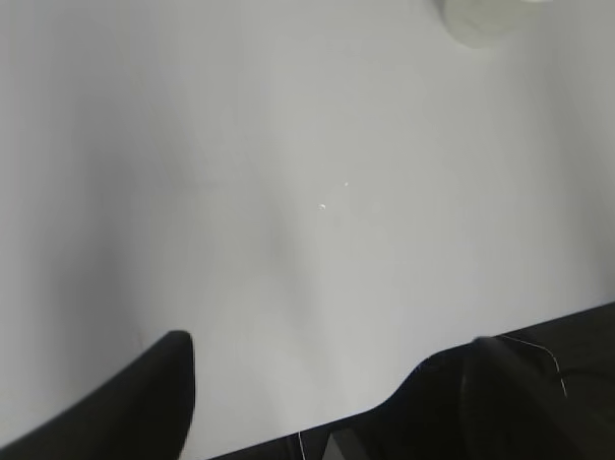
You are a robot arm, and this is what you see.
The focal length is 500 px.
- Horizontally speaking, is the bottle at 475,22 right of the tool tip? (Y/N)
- Y.
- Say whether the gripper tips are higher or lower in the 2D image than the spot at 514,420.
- Higher.
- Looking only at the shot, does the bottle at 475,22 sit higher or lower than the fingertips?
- Higher.
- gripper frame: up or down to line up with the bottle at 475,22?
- Up.
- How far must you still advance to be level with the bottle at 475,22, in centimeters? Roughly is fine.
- 29 cm.
